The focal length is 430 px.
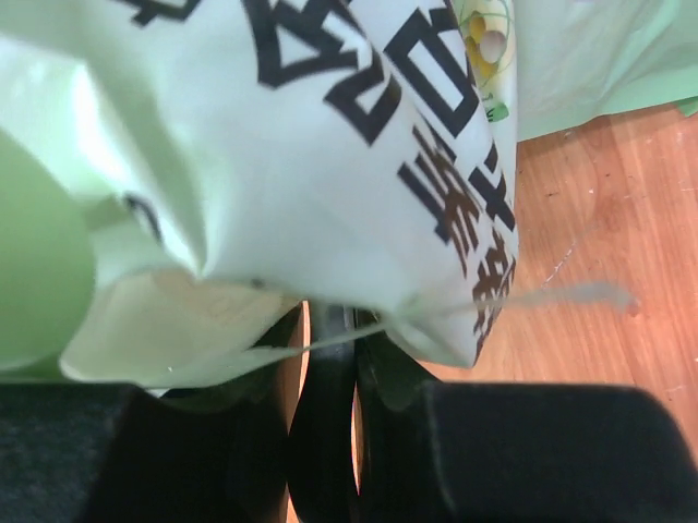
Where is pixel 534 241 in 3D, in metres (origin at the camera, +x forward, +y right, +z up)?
(0.210, 0.094, 0.009)

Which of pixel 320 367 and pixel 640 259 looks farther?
pixel 640 259

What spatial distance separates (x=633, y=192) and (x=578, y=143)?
0.113 feet

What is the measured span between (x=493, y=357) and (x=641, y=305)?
0.252 feet

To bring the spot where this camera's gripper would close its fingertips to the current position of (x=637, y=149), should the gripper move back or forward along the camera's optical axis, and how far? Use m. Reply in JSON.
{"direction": "forward", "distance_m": 0.040}

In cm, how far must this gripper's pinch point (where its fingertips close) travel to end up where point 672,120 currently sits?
17.3

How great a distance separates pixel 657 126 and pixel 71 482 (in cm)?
23.3

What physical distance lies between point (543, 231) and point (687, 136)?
0.070 m

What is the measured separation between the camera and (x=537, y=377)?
230mm

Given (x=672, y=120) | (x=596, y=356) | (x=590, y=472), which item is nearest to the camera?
(x=590, y=472)

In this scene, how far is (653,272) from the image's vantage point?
20.3 centimetres

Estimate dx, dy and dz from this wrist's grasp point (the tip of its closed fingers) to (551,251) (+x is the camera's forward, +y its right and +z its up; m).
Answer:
(0.060, 0.108, 0.023)

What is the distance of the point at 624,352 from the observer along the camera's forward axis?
0.217 metres

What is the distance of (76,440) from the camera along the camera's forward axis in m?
0.032

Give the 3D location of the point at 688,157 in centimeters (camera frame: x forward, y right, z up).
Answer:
(18.7, 15.2, 4.5)

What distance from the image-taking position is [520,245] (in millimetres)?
212

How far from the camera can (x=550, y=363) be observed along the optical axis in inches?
8.90

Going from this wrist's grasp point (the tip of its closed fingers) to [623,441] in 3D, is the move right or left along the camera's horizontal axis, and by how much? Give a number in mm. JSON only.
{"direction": "right", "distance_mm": 27}

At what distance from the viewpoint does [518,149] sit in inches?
7.84

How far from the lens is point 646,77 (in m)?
0.173

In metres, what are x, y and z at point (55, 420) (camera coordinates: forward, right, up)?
(0.033, -0.023, -0.013)

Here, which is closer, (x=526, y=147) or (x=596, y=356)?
(x=526, y=147)

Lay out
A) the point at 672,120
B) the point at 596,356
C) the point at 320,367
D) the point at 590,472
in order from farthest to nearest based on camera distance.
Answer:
1. the point at 596,356
2. the point at 672,120
3. the point at 320,367
4. the point at 590,472

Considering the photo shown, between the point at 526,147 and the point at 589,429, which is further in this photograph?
the point at 526,147

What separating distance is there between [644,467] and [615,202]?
20.3 cm

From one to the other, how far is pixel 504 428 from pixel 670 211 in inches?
8.49

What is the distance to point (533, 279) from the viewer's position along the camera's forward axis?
0.215 meters
